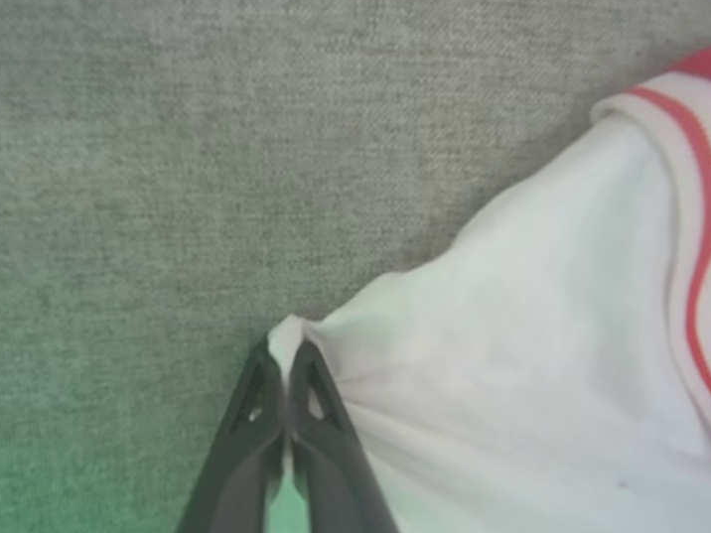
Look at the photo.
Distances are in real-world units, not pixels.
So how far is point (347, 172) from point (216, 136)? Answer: Point (216, 136) lies at a distance from point (347, 172) of about 2.6 cm.
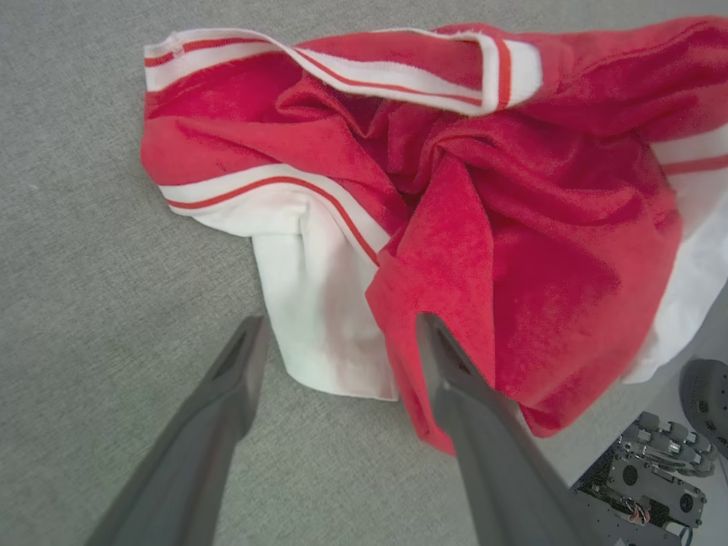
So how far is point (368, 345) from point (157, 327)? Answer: Point (157, 327) lies at a distance from point (368, 345) of about 10.1 cm.
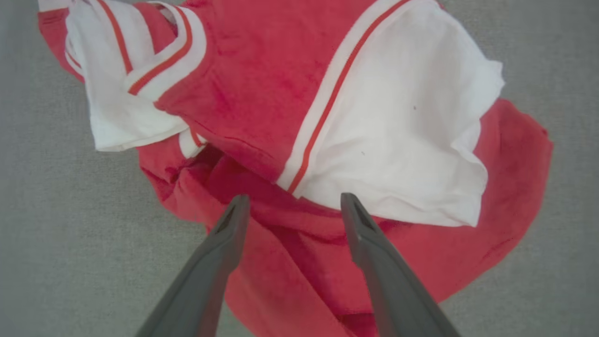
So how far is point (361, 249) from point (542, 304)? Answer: Point (542, 304) lies at a distance from point (361, 249) of about 22.0 cm.
